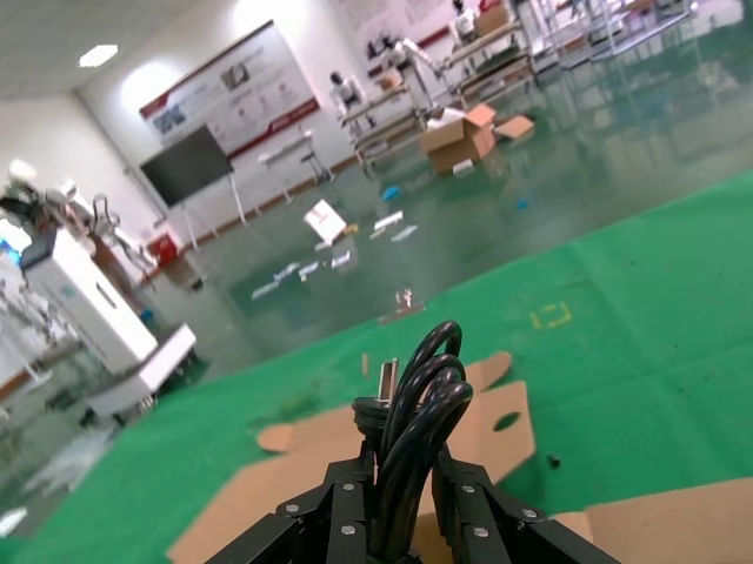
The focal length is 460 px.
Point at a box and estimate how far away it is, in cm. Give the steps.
Location: (466, 138)
Endpoints: (429, 157), (492, 125)
Size in pixels = √((492 − 429)² + (157 − 125)²) = 71 px
Real size ≈ 63.1 cm
Depth = focal length × real size ÷ size in pixels = 460 × 63.1 ÷ 71 = 408.8 cm
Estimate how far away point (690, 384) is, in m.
0.344
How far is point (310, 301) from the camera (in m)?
3.321
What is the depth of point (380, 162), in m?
6.684
